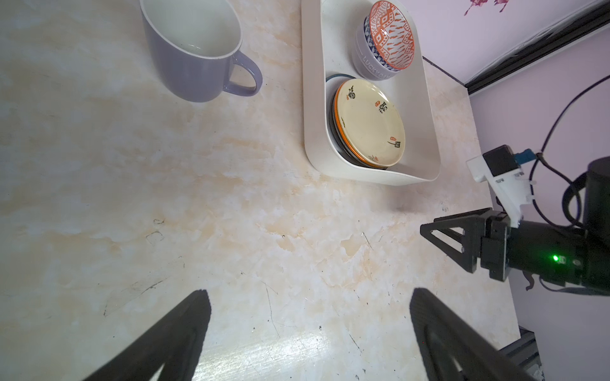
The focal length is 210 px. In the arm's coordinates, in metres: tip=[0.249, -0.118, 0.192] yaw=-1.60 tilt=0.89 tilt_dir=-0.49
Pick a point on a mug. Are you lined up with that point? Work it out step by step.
Mug: pixel (191, 29)
Where the gripper would land, going straight down: (230, 275)
Error right in the picture ≈ -0.077 m
Error up in the picture ≈ 0.264 m
Picture right, in the arm's axes = (cos(yaw), sin(yaw)) = (cos(-1.60), sin(-1.60)) = (-0.029, -1.000)
Picture up, in the arm's axes = (-sin(yaw), cos(yaw)) = (1.000, -0.029)
Move = error right × picture right + error up × picture up = -0.077 × (-0.029, -1.000) + 0.264 × (1.000, -0.029) = (0.266, 0.069) m
New position = tip + move = (0.249, -0.118) + (0.266, 0.069) = (0.515, -0.049) m
Length of the move = √(0.266² + 0.069²) = 0.275 m
Lined up (within 0.02 m)? 0.275 ≥ 0.02, so no
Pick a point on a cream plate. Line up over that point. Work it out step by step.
Cream plate: pixel (369, 122)
Where the gripper would land, going straight down: (230, 275)
Error right in the picture ≈ 0.214 m
Error up in the picture ≈ 0.232 m
Picture right, in the arm's axes = (cos(yaw), sin(yaw)) = (cos(-1.60), sin(-1.60)) = (-0.029, -1.000)
Picture up, in the arm's axes = (-sin(yaw), cos(yaw)) = (1.000, -0.029)
Move = error right × picture right + error up × picture up = 0.214 × (-0.029, -1.000) + 0.232 × (1.000, -0.029) = (0.226, -0.221) m
New position = tip + move = (0.249, -0.118) + (0.226, -0.221) = (0.475, -0.339) m
Length of the move = √(0.226² + (-0.221)²) = 0.316 m
Lined up before moving (within 0.02 m)? 0.316 ≥ 0.02, so no
